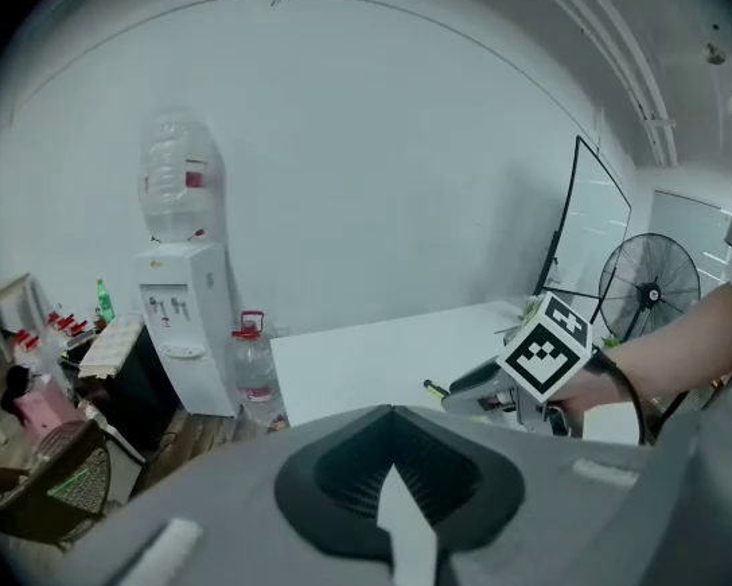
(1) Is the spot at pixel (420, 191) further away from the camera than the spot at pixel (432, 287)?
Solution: No.
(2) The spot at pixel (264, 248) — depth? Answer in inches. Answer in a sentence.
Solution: The image puts the spot at pixel (264, 248) at a depth of 34.9 in.
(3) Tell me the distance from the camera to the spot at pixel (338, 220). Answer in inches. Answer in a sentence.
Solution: Relative to the camera, the spot at pixel (338, 220) sits at a depth of 35.4 in.
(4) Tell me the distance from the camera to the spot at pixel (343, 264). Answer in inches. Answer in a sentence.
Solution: The camera sees the spot at pixel (343, 264) at a depth of 38.7 in.
